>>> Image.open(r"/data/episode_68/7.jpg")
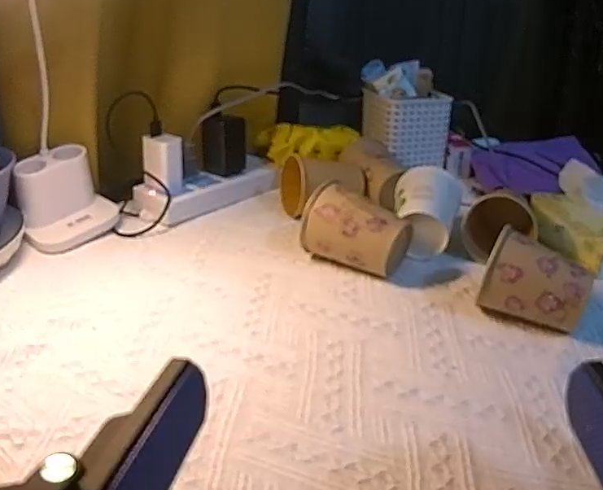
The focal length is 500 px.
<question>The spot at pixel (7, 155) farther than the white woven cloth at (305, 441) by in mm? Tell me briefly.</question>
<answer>by 169 mm</answer>
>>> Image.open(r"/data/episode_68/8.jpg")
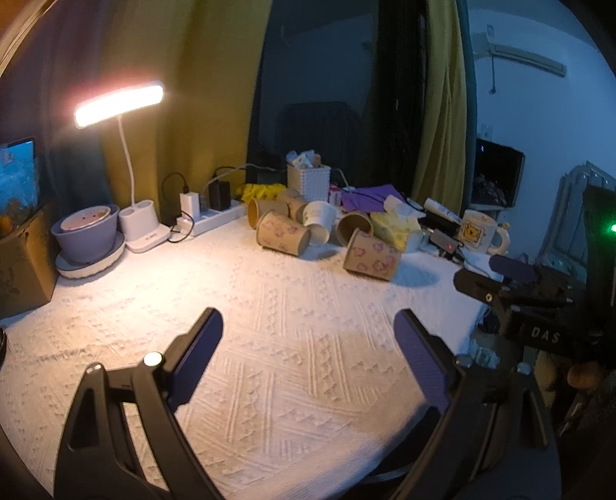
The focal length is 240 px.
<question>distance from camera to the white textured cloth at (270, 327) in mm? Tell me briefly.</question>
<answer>It's 277 mm away.</answer>
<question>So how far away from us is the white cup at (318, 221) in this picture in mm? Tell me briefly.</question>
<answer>448 mm, roughly.</answer>
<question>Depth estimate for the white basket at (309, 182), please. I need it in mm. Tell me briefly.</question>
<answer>624 mm or so.</answer>
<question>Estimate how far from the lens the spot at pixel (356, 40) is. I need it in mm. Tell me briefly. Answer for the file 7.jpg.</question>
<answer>Maybe 765 mm.</answer>
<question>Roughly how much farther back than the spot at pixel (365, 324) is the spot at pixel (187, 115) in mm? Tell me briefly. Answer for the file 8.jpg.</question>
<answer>129 mm more distance.</answer>
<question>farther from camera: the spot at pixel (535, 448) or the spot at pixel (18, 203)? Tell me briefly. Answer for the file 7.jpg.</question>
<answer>My answer is the spot at pixel (18, 203).</answer>
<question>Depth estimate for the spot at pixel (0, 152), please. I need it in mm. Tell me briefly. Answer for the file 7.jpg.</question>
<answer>Roughly 448 mm from the viewpoint.</answer>
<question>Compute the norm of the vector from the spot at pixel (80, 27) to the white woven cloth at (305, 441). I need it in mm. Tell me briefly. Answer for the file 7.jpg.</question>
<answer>roughly 441 mm</answer>
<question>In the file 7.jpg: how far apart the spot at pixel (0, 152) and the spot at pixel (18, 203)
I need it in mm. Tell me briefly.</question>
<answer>About 57 mm, straight-line.</answer>
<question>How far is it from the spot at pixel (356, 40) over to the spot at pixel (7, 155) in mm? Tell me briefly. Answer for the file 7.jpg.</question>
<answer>Estimated: 560 mm.</answer>
